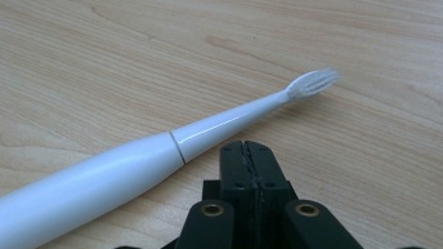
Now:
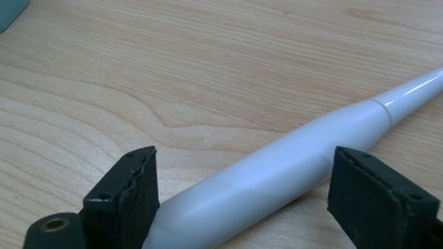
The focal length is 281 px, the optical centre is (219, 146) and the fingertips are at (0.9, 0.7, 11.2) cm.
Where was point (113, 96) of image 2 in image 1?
out of view
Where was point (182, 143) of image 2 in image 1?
[10, 163]
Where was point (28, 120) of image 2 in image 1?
out of view
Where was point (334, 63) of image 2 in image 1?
[176, 90]
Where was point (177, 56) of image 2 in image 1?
[37, 75]
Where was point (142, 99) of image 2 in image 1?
out of view
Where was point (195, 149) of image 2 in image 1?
[20, 169]
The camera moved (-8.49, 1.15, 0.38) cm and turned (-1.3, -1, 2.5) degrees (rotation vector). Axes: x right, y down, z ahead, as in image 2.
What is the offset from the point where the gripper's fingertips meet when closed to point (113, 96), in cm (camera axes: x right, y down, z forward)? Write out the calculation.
Same point in image 1: out of view, so can't triangulate
Estimated depth ≈ 15.9 cm
Right of the camera = (x - centre x) * depth / focal length = (113 - 219) * 15.9 / 281 = -6.0 cm
Down from the camera = (y - centre y) * depth / focal length = (96 - 146) * 15.9 / 281 = -2.8 cm
From the fingertips = (right, down, depth) - fingertips = (-6.0, -2.8, 15.9) - (0.9, 0.7, 11.2) = (-6.9, -3.5, 4.7) cm
Between the fingers? no
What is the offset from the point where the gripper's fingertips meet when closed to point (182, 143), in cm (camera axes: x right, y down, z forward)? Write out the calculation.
Same point in image 1: (10, 163)
Lens distortion: small
Without the rotation = (10, 163) rotated by (1.3, 1, -2.5) degrees = (19, 165)
Shift in x = 19 - 182 = -163 px
Pixels from centre = 19 - 219 = -200 px
Depth = (focal length * move right - pixels from centre * move ahead) / shift = (281 * (-8.49) - (-200) * 0.38) / (-163) = (-2385.69 - (-76)) / (-163) = -2309.69 / (-163) = 14.2 cm
Right of the camera = (x - centre x) * depth / focal length = (182 - 219) * 14.2 / 281 = -1.9 cm
Down from the camera = (y - centre y) * depth / focal length = (143 - 146) * 14.2 / 281 = -0.2 cm
From the fingertips = (right, down, depth) - fingertips = (-1.9, -0.2, 14.2) - (0.9, 0.7, 11.2) = (-2.8, -0.9, 3.0) cm
Between the fingers? no
